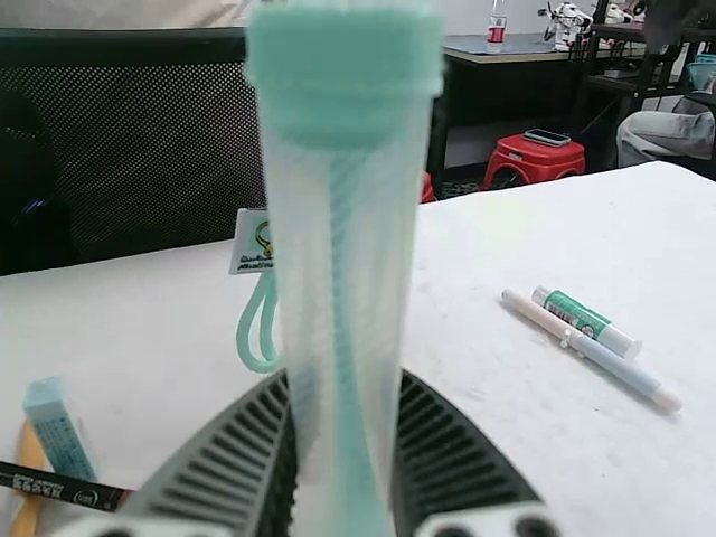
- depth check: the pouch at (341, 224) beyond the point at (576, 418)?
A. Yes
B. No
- B. No
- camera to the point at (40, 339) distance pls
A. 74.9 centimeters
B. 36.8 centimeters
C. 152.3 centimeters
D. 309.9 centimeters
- B. 36.8 centimeters
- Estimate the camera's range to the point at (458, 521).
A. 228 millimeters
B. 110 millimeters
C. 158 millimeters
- B. 110 millimeters
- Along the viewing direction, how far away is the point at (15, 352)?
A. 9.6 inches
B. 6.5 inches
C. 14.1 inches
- C. 14.1 inches
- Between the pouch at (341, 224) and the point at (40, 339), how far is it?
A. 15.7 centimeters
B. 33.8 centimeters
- B. 33.8 centimeters
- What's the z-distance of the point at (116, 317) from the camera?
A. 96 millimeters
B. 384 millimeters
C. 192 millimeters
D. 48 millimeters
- B. 384 millimeters
